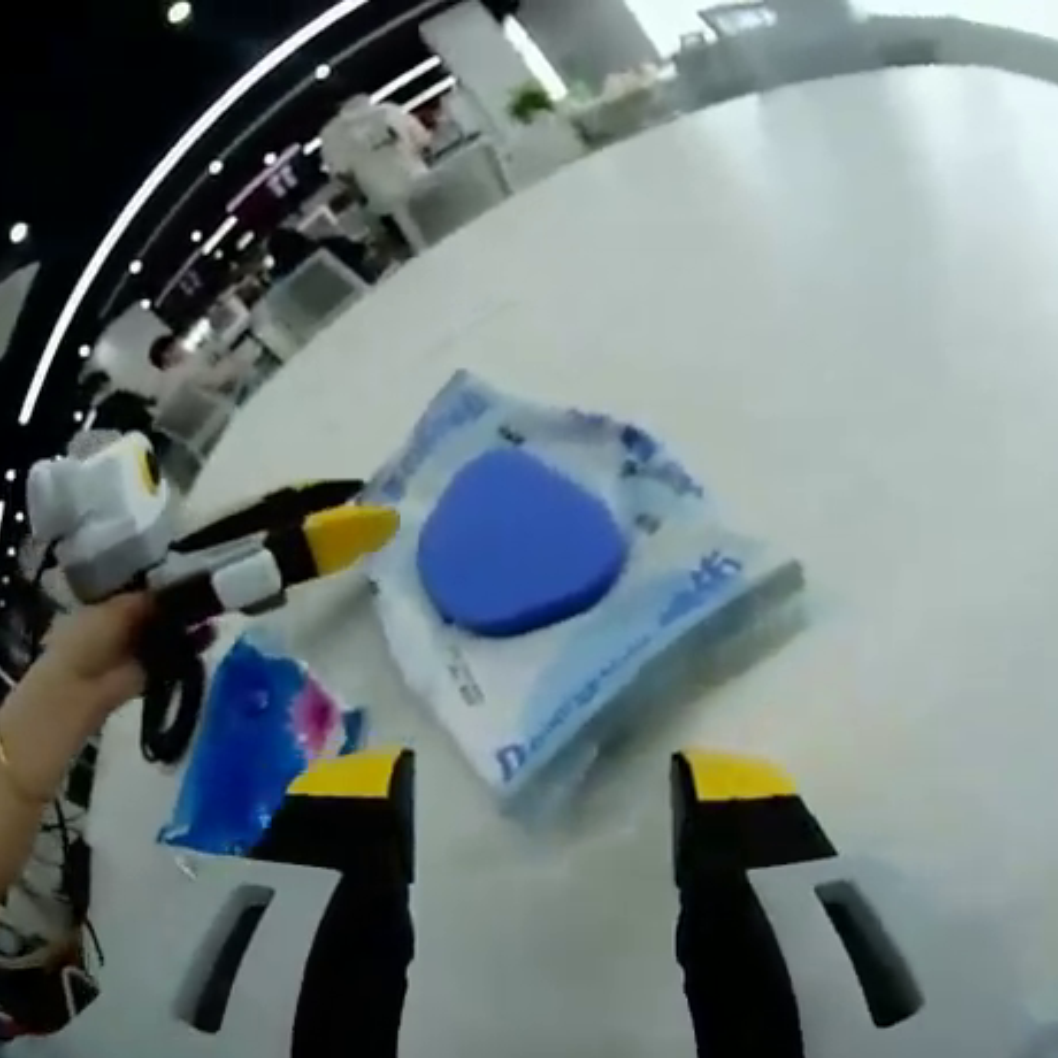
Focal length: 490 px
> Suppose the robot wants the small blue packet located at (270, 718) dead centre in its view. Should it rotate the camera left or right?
left
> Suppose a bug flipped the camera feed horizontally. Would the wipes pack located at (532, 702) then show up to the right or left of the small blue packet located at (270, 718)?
left
